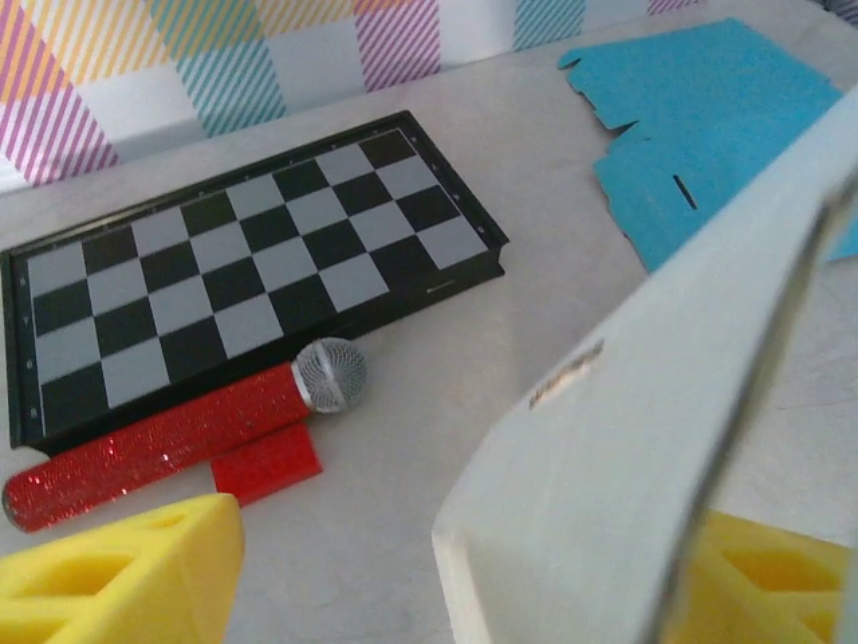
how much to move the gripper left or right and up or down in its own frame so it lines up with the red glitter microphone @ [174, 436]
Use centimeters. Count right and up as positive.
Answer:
(-15.4, -13.4)
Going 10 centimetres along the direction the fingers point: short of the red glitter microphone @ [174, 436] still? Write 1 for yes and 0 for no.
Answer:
1
